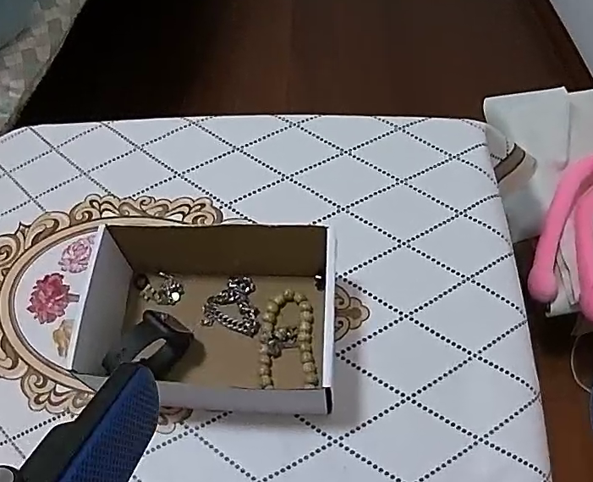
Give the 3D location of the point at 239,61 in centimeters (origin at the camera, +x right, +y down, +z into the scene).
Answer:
(-15.3, -45.2, 127.3)

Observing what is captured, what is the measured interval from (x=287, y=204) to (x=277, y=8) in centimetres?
112.0

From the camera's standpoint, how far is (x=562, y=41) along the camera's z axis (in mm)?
1197

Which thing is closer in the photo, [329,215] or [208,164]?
[329,215]

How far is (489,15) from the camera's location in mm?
1352

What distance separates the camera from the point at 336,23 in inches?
52.85

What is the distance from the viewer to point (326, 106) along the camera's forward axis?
1.174 m

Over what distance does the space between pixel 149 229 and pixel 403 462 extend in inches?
9.91

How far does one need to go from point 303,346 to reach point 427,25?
1.204m

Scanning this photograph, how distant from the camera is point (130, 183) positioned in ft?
1.628

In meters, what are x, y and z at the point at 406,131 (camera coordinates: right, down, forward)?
(0.110, -0.110, 0.510)

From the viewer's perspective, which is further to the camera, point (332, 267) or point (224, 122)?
point (224, 122)

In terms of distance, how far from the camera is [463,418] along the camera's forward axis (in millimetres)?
358

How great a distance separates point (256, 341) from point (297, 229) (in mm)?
96

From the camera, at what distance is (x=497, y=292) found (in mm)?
409

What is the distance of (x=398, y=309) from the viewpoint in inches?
16.14

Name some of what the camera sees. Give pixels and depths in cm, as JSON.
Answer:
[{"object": "open white cardboard box", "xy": [243, 398], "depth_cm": 33.3}]

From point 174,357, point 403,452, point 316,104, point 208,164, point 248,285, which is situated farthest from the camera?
point 316,104
